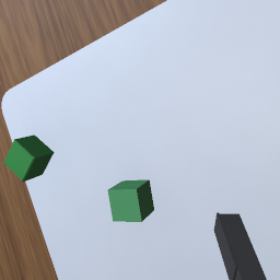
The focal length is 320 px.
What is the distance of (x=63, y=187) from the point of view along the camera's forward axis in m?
0.205

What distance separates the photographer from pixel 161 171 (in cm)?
17.5

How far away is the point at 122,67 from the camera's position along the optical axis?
17.4 cm

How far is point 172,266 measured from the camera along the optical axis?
182 mm

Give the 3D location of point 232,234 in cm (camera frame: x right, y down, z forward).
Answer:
(3.3, 3.4, 12.1)

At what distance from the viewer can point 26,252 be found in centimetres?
23.3

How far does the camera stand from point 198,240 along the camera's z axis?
0.173 meters

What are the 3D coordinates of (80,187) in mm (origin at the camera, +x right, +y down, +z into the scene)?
(-37, 29, 200)

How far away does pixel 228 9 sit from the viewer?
5.78 inches

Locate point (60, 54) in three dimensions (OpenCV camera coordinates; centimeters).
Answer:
(-4.9, -5.3, 19.3)

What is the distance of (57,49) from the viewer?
0.193m

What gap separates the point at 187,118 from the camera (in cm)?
16.4
